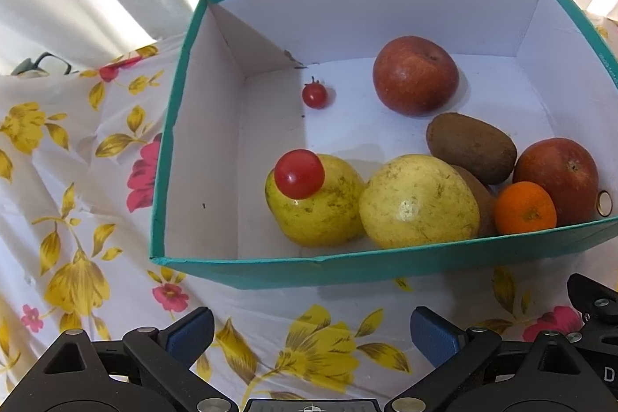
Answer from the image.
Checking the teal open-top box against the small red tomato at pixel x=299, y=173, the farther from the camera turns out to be the teal open-top box.
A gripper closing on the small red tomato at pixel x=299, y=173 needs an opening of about 26 millimetres.
